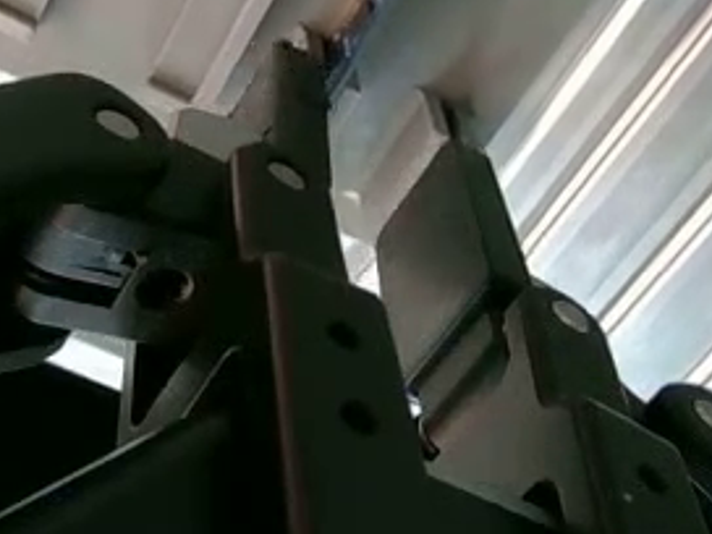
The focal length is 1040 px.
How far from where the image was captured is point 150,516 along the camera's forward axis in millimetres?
75

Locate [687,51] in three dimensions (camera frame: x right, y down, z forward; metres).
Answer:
(0.088, -0.058, 0.279)

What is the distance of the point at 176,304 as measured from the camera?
0.115 metres

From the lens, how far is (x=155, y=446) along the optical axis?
0.269 feet

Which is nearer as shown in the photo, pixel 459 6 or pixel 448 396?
pixel 448 396

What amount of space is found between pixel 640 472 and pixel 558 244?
216mm

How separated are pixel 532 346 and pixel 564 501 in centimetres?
2.4

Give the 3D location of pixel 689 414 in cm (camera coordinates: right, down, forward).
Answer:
(3.9, 1.7, 12.5)

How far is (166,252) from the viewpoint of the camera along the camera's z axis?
11.2 centimetres

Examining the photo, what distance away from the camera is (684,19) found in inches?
10.79

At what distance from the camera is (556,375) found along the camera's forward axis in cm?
11.6

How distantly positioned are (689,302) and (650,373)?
0.029 meters

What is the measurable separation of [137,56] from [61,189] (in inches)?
6.73

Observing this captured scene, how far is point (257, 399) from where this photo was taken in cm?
8.6

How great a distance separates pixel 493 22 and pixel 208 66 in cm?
7.3

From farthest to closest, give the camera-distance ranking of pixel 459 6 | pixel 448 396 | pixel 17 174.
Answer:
pixel 459 6 > pixel 448 396 > pixel 17 174

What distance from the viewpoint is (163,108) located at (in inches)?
10.43

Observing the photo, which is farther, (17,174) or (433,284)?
(433,284)

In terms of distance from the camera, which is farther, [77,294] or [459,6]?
[459,6]

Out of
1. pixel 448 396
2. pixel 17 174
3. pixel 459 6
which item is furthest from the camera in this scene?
pixel 459 6

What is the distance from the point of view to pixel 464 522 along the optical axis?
0.293 feet

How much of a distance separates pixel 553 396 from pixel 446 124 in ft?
0.535

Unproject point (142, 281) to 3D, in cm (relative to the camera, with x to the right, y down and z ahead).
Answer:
(-2.3, 0.2, 11.3)
